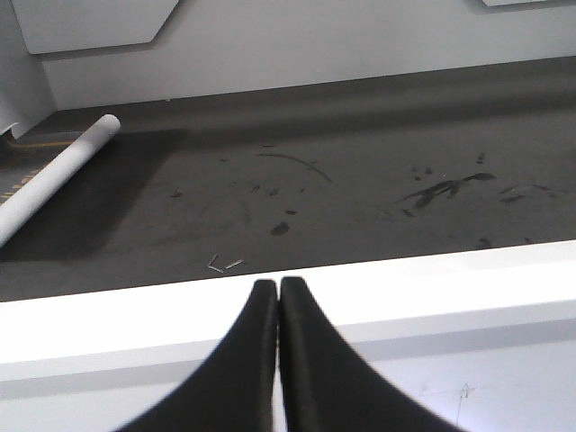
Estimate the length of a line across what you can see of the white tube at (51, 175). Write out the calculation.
Physical size ≈ 3.0 cm
Endpoints: (44, 168), (61, 185)
Size in pixels = √((61 - 44)² + (185 - 168)²) = 24 px
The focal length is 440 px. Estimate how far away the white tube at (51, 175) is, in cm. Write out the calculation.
Distance = focal length × physical size / size in pixels = 440 × 3.0 / 24 = 55.0 cm
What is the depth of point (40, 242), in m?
0.49
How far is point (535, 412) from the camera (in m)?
0.38
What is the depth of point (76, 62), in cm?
98.3
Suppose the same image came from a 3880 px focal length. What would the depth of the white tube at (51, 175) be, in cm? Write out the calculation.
Distance = focal length × physical size / size in pixels = 3880 × 3.0 / 24 = 485.0 cm
